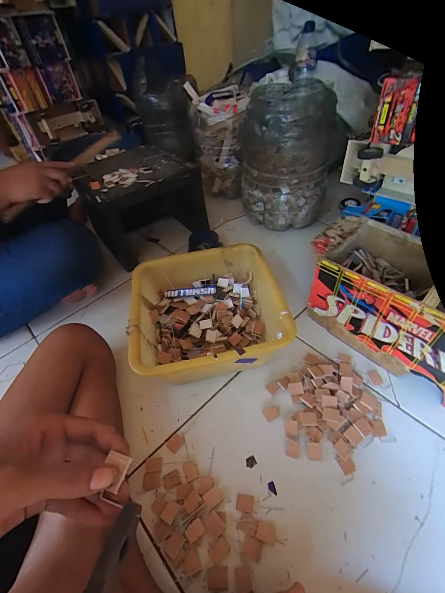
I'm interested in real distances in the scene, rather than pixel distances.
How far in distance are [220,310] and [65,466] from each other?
0.391 m

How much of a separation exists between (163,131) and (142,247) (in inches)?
20.20

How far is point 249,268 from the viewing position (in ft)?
1.988

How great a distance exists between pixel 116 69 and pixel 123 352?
1.445 m

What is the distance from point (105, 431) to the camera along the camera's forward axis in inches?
9.28

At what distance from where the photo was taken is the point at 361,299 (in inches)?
18.16

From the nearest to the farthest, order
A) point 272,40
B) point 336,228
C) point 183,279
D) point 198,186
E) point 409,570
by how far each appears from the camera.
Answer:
point 409,570 → point 336,228 → point 183,279 → point 198,186 → point 272,40

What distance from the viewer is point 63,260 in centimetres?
57.6

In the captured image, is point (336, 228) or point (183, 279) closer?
point (336, 228)

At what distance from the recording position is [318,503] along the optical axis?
1.273 feet

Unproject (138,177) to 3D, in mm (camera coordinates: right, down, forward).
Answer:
(-206, -295, 687)

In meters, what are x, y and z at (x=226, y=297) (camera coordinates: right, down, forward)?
(0.009, 0.002, 0.585)

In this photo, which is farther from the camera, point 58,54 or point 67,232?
point 58,54

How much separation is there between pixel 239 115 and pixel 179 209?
0.310 meters

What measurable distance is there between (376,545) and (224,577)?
0.643 ft

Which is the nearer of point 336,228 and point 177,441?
point 177,441

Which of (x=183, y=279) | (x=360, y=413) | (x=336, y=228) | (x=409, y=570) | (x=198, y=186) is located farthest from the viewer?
(x=198, y=186)

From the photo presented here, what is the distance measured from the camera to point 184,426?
0.470 metres

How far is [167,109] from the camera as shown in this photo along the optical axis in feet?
3.281

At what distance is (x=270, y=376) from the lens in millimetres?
516

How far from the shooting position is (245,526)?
0.372 m

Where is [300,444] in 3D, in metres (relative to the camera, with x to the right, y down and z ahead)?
(0.121, 0.230, 0.431)

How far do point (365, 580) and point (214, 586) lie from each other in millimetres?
182
